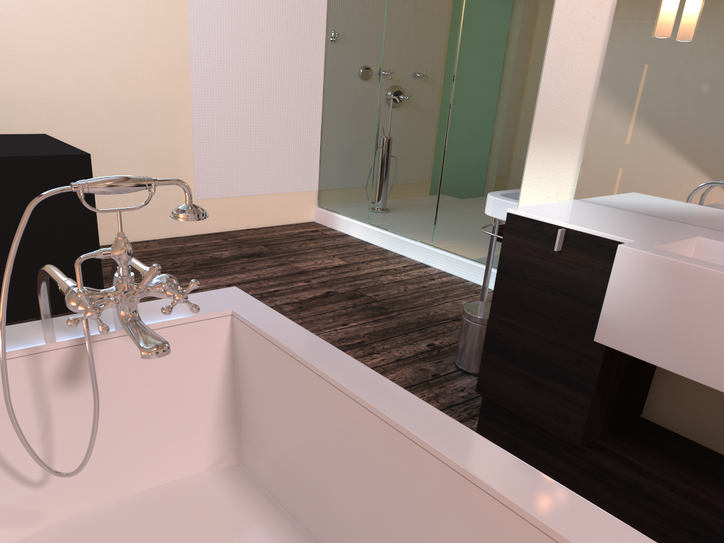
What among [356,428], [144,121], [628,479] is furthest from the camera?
[144,121]

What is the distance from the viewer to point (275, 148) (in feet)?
15.6

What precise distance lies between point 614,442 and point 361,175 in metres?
3.14

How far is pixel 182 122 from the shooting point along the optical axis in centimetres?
424

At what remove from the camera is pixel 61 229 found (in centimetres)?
292

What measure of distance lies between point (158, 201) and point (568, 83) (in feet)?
10.1

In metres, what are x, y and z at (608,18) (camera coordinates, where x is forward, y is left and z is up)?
(1.94, -0.76, 0.86)

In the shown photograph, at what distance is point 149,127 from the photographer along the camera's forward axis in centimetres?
412

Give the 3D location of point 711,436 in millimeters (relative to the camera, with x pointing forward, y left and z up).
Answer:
(1935, -1080, -433)

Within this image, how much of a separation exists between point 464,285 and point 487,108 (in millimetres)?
1057

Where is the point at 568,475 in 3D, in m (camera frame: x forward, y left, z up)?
(1.96, -0.65, -0.56)

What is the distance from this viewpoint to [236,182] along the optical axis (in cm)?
464

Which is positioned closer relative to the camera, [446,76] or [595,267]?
[595,267]

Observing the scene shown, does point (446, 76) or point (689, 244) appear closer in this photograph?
point (689, 244)

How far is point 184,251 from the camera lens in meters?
4.18

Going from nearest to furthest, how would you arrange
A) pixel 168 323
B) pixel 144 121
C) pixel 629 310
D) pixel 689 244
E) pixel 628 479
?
pixel 168 323 < pixel 629 310 < pixel 689 244 < pixel 628 479 < pixel 144 121

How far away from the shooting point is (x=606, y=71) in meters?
1.96

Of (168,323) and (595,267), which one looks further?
(595,267)

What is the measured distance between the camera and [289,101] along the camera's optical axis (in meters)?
4.69

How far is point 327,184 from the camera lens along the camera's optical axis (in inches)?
197

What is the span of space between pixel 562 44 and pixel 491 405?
4.04 ft

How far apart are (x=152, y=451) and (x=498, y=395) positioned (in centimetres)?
113

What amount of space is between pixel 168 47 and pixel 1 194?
1789 millimetres
